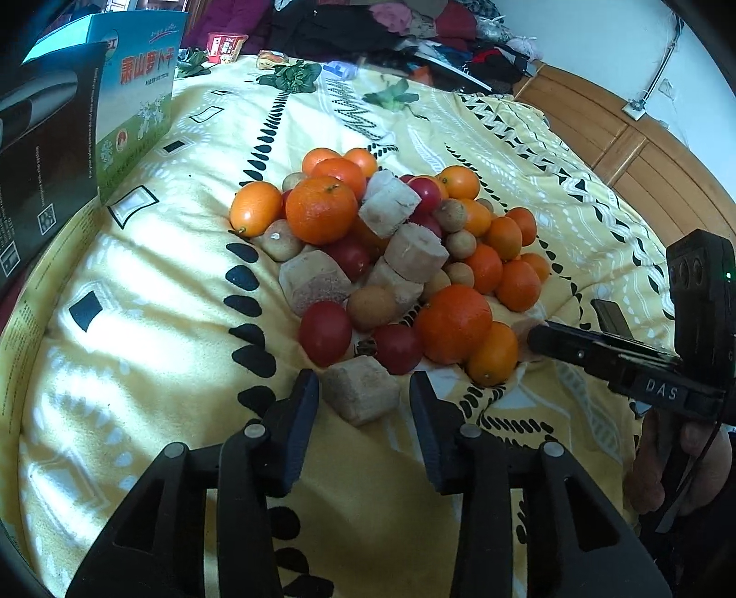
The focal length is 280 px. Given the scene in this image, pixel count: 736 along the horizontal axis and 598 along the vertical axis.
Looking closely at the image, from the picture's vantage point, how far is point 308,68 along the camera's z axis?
0.405 metres

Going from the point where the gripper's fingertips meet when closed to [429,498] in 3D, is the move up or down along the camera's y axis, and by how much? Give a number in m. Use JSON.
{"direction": "down", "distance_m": 0.042}

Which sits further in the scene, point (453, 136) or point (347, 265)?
point (453, 136)

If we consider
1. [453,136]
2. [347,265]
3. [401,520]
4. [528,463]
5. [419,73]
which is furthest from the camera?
[419,73]

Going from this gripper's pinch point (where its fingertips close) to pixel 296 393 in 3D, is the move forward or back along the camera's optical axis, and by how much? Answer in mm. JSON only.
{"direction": "back", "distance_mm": 34}

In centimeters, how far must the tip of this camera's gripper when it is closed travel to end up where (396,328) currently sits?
3.0

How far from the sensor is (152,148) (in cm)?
18.3

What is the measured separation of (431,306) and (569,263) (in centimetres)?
26.9

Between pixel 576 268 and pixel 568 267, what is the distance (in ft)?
0.081

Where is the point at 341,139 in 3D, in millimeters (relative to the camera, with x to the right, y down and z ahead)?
(-31, -196, 289)

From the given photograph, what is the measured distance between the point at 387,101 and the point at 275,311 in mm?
623

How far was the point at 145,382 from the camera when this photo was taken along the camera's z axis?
3.38 inches

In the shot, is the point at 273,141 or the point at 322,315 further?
the point at 273,141

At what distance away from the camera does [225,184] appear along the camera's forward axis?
180 mm

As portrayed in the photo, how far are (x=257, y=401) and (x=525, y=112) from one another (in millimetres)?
1187

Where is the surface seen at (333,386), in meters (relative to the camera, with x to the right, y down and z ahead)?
(-0.014, 0.033, 0.114)

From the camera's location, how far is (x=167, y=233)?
0.129 meters

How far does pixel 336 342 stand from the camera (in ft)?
0.419

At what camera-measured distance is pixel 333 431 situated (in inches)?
4.08

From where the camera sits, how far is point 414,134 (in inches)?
16.73

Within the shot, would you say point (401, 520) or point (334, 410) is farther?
point (334, 410)

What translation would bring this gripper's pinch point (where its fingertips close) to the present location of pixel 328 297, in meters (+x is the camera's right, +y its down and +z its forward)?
(-0.019, -0.039, 0.008)

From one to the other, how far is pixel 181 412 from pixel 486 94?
1558 mm

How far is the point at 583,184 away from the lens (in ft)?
1.592

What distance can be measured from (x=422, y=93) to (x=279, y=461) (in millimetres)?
1138

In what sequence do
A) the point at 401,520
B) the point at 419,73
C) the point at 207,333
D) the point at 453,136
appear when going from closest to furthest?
1. the point at 401,520
2. the point at 207,333
3. the point at 453,136
4. the point at 419,73

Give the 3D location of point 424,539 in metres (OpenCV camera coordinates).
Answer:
(0.022, 0.089, 0.080)
